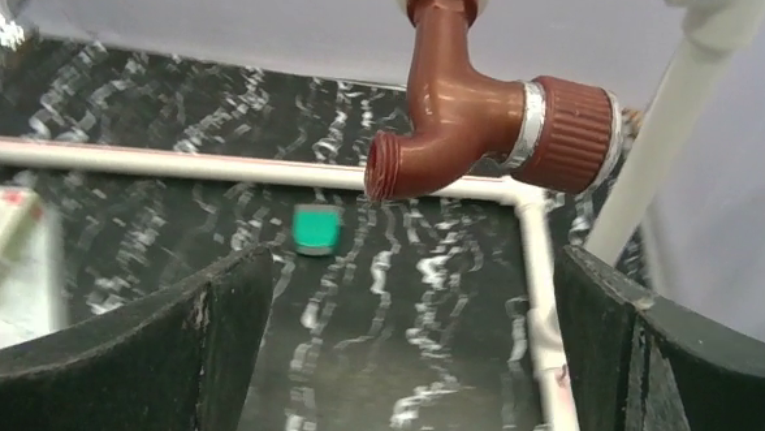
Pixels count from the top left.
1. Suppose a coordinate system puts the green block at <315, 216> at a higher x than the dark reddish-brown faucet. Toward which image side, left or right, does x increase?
Left
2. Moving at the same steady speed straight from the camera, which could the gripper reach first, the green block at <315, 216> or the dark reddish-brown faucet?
The dark reddish-brown faucet
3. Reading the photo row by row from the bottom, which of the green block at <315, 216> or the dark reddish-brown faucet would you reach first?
The green block
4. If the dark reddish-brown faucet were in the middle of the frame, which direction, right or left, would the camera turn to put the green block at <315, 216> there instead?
Left
